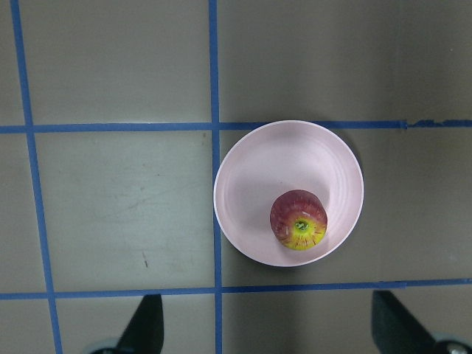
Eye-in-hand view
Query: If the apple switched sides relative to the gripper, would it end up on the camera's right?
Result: no
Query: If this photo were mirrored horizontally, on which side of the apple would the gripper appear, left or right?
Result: right
